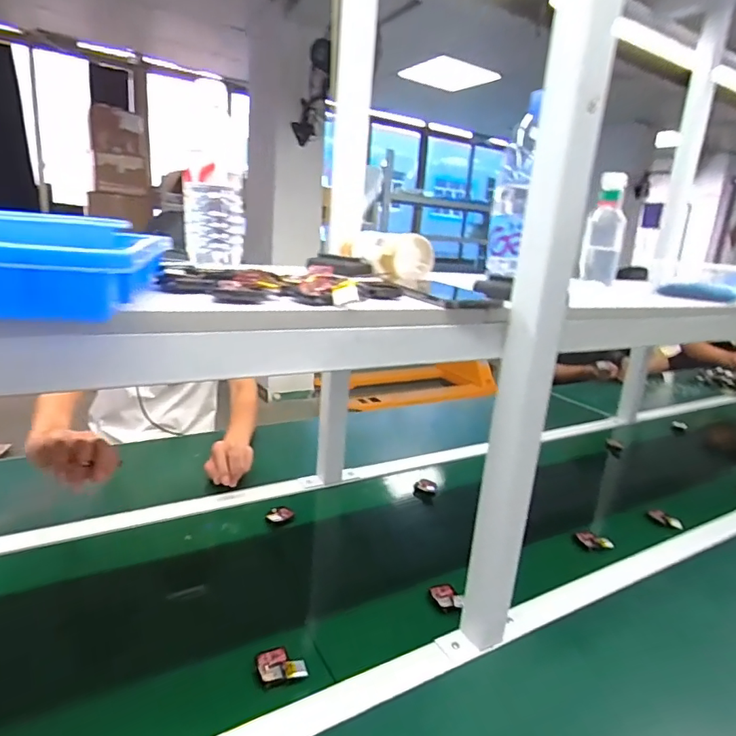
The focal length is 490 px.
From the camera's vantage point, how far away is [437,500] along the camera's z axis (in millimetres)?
918

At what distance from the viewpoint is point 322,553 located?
3.194 ft

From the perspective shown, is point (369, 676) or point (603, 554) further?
point (603, 554)

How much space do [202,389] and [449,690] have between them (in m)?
0.934

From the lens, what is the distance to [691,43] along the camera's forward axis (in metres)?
1.178

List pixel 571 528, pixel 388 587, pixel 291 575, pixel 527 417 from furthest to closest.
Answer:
pixel 571 528
pixel 291 575
pixel 388 587
pixel 527 417

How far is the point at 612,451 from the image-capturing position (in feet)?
3.906

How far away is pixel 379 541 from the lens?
0.952 metres

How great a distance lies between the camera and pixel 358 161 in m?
0.800

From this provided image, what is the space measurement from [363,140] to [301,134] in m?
1.914

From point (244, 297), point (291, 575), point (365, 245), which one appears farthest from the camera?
point (291, 575)

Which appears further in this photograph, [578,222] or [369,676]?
[369,676]

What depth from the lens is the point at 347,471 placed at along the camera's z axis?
997 millimetres

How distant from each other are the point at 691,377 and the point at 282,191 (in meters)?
2.006

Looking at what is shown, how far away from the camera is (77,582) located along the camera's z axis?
2.997ft

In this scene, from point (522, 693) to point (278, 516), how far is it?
0.429 m

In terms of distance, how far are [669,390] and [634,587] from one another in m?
1.260

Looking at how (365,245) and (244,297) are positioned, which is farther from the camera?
(365,245)

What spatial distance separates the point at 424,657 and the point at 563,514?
108.1cm

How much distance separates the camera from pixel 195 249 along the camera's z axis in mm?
638

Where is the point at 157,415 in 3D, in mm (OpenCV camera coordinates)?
(-513, 115, 1204)

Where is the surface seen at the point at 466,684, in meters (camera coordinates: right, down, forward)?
(0.111, 0.355, 0.553)

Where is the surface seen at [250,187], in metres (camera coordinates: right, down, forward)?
(-0.644, -0.991, 2.708)
